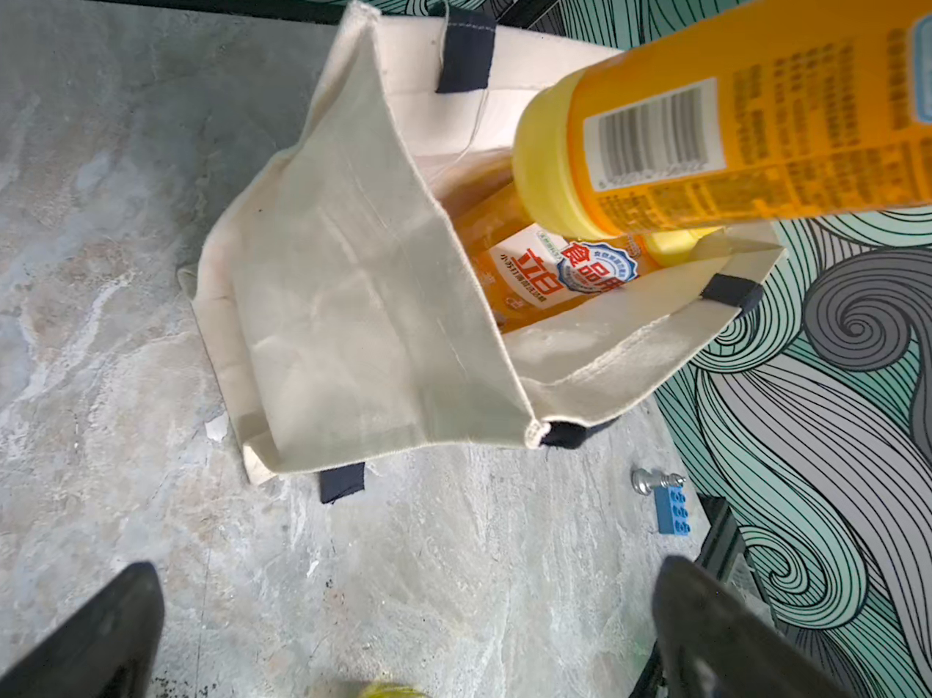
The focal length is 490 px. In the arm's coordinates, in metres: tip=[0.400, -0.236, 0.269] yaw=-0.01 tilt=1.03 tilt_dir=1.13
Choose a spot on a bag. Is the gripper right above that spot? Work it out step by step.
Bag: at (365, 364)
Where the gripper would land: (150, 548)
Offset right in the picture ≈ 0.046 m
Offset up in the picture ≈ 0.072 m
Picture right, in the arm's axes = (cos(yaw), sin(yaw)) = (cos(-0.01), sin(-0.01)) = (1.000, -0.010)
Picture up, in the arm's axes = (-sin(yaw), cos(yaw)) = (0.010, 1.000)
Move = offset right · picture right + offset up · picture up = 0.046 · (1.000, -0.010) + 0.072 · (0.010, 1.000) = (0.047, 0.072) m
Goal = tip + move = (0.400, -0.236) + (0.047, 0.072) = (0.447, -0.164) m
Distance to move = √(0.047² + 0.072²) = 0.086 m
Lined up (within 0.02 m)? 0.086 ≥ 0.02, so no
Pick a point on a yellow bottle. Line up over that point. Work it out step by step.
Yellow bottle: at (912, 79)
Where the gripper would land: (150, 548)
Offset right in the picture ≈ 0.066 m
Offset up in the picture ≈ 0.087 m
Picture right, in the arm's axes = (cos(yaw), sin(yaw)) = (cos(-0.01), sin(-0.01)) = (1.000, -0.010)
Picture up, in the arm's axes = (-sin(yaw), cos(yaw)) = (0.010, 1.000)
Move = offset right · picture right + offset up · picture up = 0.066 · (1.000, -0.010) + 0.087 · (0.010, 1.000) = (0.067, 0.086) m
Goal = tip + move = (0.400, -0.236) + (0.067, 0.086) = (0.467, -0.150) m
Distance to move = √(0.067² + 0.086²) = 0.109 m
Lined up before moving (within 0.02 m)? 0.109 ≥ 0.02, so no
